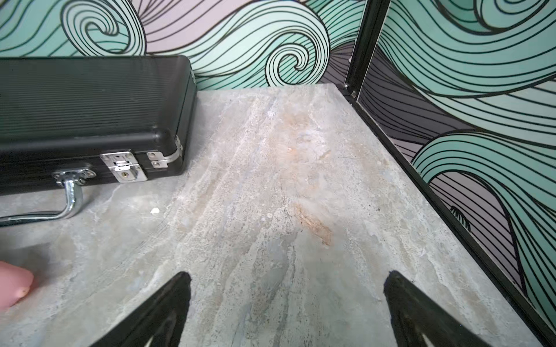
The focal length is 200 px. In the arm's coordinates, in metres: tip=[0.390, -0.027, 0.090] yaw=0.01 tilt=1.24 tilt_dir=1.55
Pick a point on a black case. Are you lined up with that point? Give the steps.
Black case: at (82, 107)
Where the gripper would land if lowered vertically: (274, 319)
Error right in the image ~ -0.215 m
Error up in the image ~ 0.159 m
Image right, in the arm's axes = (cos(yaw), sin(yaw)) = (cos(0.01), sin(0.01)) = (1.000, 0.010)
Image up, in the arm's axes = (-sin(yaw), cos(yaw)) = (-0.010, 1.000)
Move = error right * image right + error up * image up = -0.215 * (1.000, 0.010) + 0.159 * (-0.010, 1.000) = (-0.217, 0.157) m
Target = tip + move = (0.390, -0.027) + (-0.217, 0.157) = (0.173, 0.130) m
Distance to move = sqrt((-0.217)**2 + 0.157**2) = 0.268 m
Lined up (within 0.02 m)? 0.268 >= 0.02, so no
